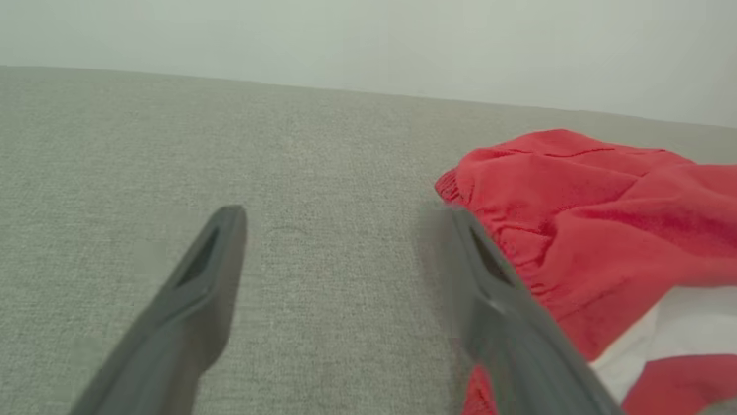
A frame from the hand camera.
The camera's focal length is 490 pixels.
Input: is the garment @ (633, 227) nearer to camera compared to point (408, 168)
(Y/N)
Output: Y.
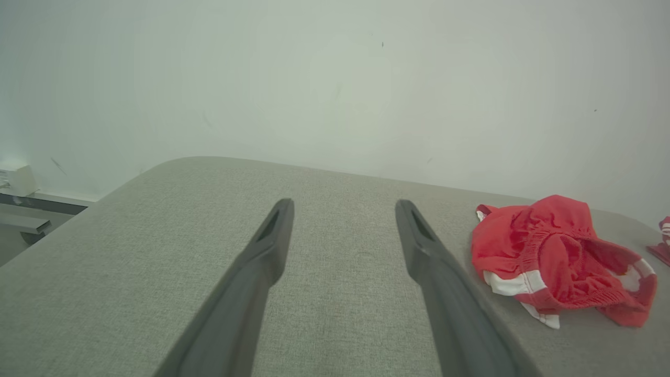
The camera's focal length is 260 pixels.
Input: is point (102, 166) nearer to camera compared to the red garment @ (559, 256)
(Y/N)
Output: N.
